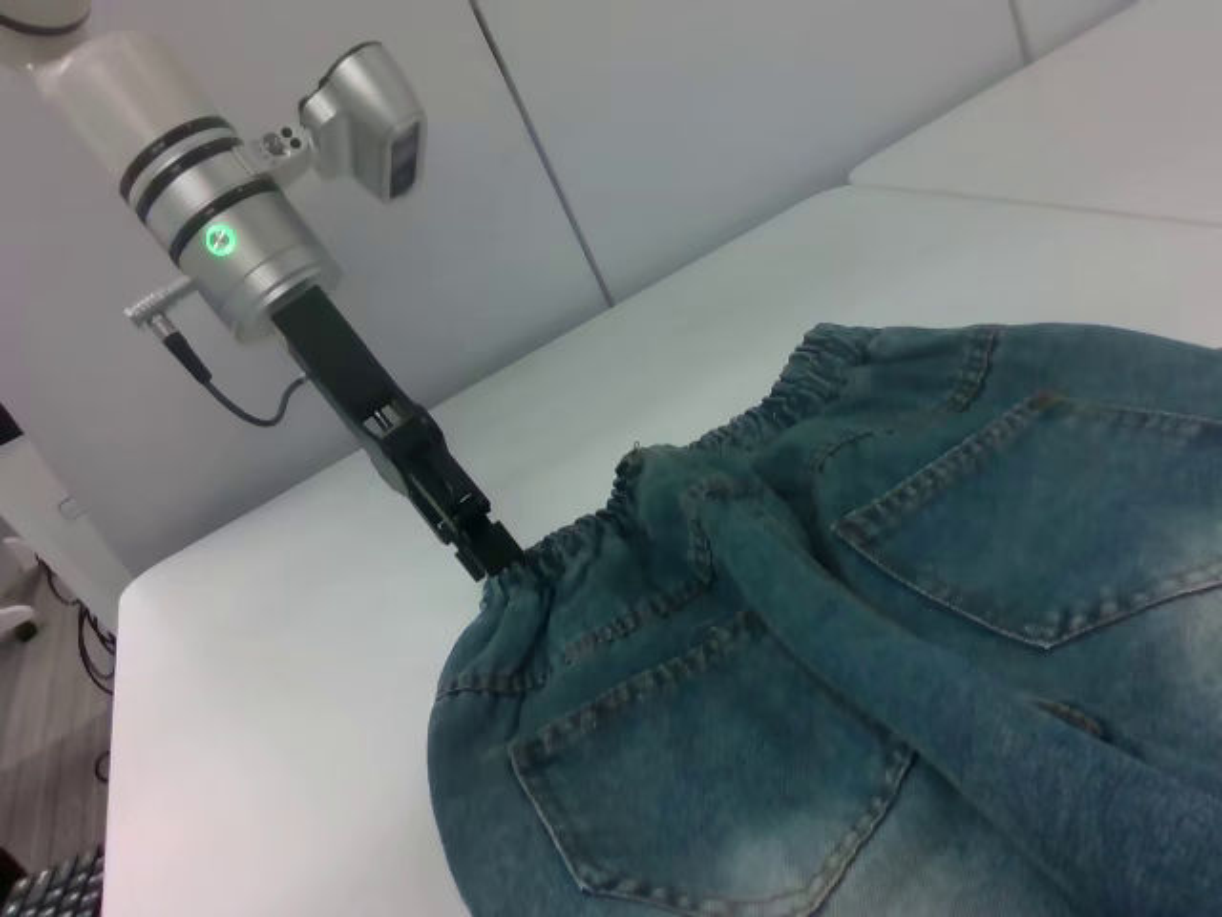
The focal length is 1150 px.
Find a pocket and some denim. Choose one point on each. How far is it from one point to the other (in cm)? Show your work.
Pocket: at (718, 788), depth ≈ 36.8 cm
Denim: at (871, 650), depth ≈ 34.6 cm
Gap across the image ≈ 6.4 cm
Depth gap = 36.8 - 34.6 = 2.2 cm
Straight-line distance = √(gap across the image² + depth gap²) = √(6.4² + 2.2²) = 6.8 cm
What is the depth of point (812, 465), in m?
0.49
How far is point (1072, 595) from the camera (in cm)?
37.6
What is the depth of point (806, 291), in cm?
72.2
